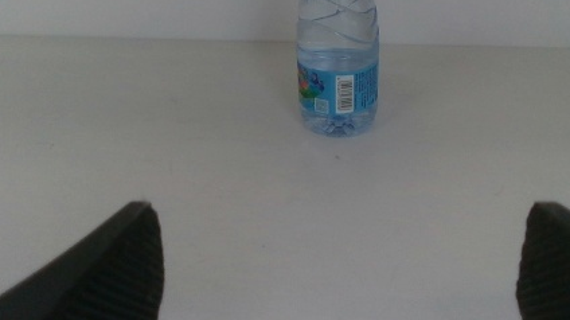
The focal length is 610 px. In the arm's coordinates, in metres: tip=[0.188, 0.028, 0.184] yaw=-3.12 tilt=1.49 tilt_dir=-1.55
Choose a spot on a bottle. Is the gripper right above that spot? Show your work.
Bottle: at (336, 19)
Spot straight below the gripper: below the image
Offset right in the image ≈ 0.009 m
Offset up in the image ≈ 0.335 m
Image right, in the arm's axes = (cos(yaw), sin(yaw)) = (cos(-3.12), sin(-3.12)) = (-1.000, -0.022)
Image up, in the arm's axes = (-sin(yaw), cos(yaw)) = (0.022, -1.000)
Move = offset right × image right + offset up × image up = 0.009 × (-1.000, -0.022) + 0.335 × (0.022, -1.000) = (-0.002, -0.335) m
New position = tip + move = (0.188, 0.028) + (-0.002, -0.335) = (0.186, -0.307) m
Length of the move = √((-0.002)² + (-0.335)²) = 0.335 m
Lined up (within 0.02 m)? 0.335 ≥ 0.02, so no
